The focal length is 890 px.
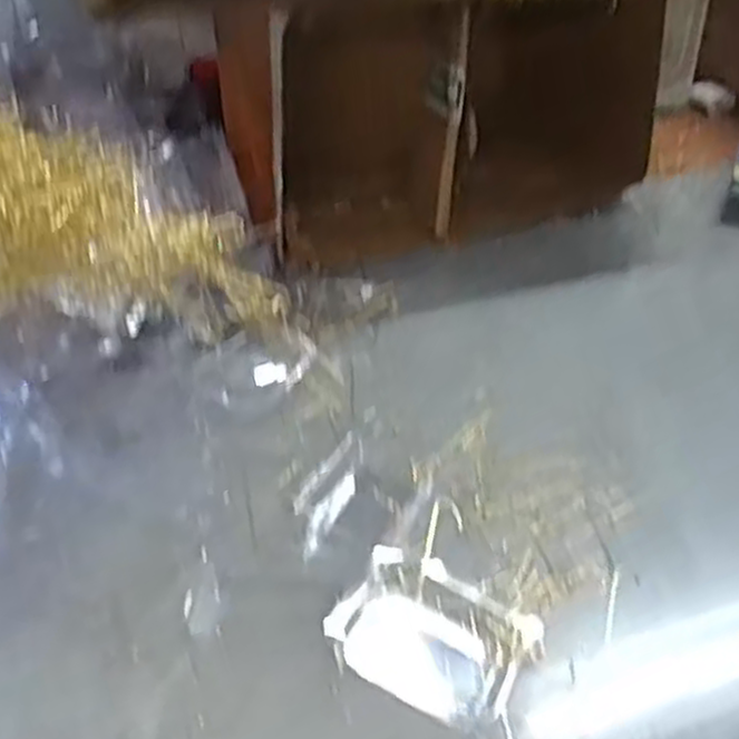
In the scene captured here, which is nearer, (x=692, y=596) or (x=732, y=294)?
(x=692, y=596)

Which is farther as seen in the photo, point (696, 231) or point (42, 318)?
point (696, 231)

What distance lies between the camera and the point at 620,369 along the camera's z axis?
628 millimetres

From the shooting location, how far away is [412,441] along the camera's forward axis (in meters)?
0.564

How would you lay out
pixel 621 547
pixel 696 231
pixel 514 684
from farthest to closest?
1. pixel 696 231
2. pixel 621 547
3. pixel 514 684

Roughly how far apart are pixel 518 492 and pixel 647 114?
44.4 centimetres

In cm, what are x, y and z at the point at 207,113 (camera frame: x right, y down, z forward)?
(-16.1, -25.7, 91.9)

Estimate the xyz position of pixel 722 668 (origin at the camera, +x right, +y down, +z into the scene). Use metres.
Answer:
(0.177, 0.150, 0.427)

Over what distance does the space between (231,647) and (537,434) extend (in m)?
0.236

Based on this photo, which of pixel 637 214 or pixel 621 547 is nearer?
pixel 621 547

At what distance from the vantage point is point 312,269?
731 mm

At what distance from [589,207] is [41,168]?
0.527m

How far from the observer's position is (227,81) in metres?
0.873

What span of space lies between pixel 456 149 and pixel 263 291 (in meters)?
0.263

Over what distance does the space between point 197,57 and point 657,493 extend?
0.723 meters

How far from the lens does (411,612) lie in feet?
1.501

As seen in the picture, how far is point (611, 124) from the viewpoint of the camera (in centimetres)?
81.7

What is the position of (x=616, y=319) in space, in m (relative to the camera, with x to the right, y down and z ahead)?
(0.194, -0.039, 0.684)

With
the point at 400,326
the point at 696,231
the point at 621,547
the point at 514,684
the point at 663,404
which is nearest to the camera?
the point at 514,684

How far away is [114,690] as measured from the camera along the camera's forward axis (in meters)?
0.428

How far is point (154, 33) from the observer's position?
3.158 ft

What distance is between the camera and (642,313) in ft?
2.248

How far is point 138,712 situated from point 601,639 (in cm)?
22.8
